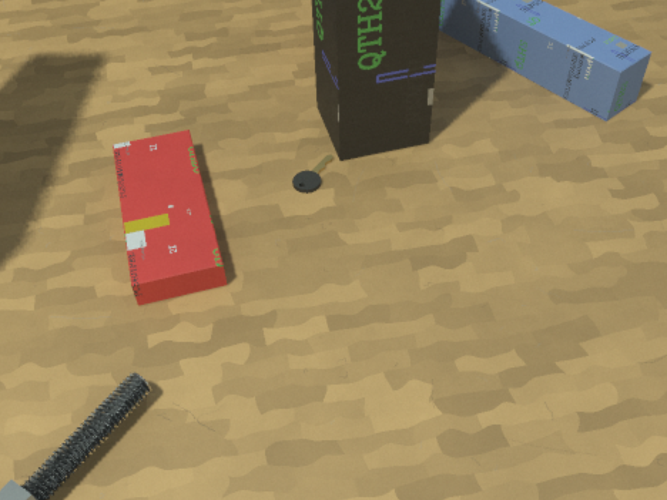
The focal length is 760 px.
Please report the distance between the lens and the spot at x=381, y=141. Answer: Roughly 554 mm.
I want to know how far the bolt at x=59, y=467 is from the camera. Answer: 379 mm, roughly.
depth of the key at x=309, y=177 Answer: Approximately 542 mm.
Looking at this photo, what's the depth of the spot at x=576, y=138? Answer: Roughly 568 mm.
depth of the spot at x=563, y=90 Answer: That's 596 mm.
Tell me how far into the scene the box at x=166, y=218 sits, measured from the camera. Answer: I'd estimate 493 mm.
